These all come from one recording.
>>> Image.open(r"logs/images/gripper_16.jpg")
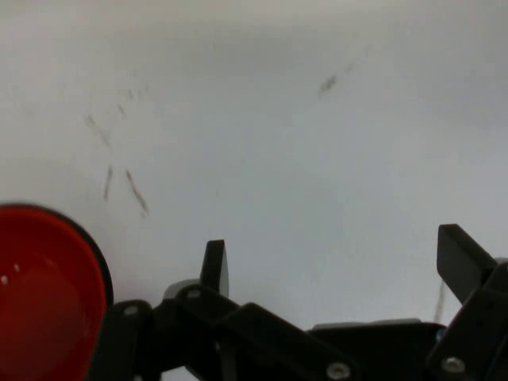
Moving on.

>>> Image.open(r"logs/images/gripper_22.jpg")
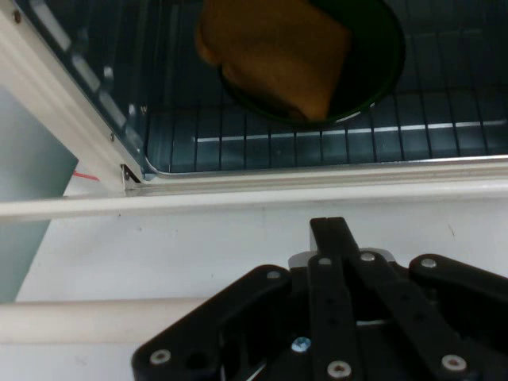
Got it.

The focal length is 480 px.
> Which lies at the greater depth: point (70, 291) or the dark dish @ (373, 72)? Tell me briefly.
Of point (70, 291) and the dark dish @ (373, 72), the one sitting further away is point (70, 291).
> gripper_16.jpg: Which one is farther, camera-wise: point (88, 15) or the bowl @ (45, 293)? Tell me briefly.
Given point (88, 15) and the bowl @ (45, 293), the farther one from the lens is point (88, 15).
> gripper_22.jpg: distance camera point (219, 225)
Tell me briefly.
The estimated depth of point (219, 225) from the camera is 47.4 cm.
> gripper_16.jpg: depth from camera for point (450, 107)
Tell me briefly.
Point (450, 107) has a depth from the camera of 45.9 cm.
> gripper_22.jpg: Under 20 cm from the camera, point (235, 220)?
no
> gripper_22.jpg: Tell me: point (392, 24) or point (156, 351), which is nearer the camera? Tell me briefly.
Depth-wise, of point (392, 24) and point (156, 351), the nearer is point (156, 351).
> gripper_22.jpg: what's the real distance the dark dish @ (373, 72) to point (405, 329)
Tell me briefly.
The 3D distance between the dark dish @ (373, 72) and point (405, 329) comes to 32.4 cm.
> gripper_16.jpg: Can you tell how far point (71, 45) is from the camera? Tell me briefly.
From the lens, point (71, 45) is about 47.2 cm away.
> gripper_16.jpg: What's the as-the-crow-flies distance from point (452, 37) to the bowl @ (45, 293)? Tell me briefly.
The direct distance between point (452, 37) and the bowl @ (45, 293) works out to 44.3 cm.
